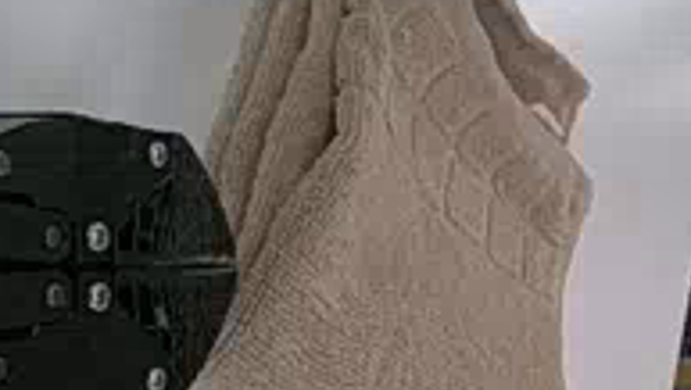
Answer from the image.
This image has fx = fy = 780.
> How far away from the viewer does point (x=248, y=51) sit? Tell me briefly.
In camera coordinates, point (x=248, y=51) has a depth of 29 centimeters.
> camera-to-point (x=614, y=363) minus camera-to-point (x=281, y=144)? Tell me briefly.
Relative to the camera, point (x=614, y=363) is deeper than point (x=281, y=144) by 21 centimeters.
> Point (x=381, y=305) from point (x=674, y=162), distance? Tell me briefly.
The 3D distance between point (x=381, y=305) and point (x=674, y=162) comes to 45 centimeters.
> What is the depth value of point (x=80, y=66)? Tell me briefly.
Looking through the camera, point (x=80, y=66) is about 25 centimeters away.
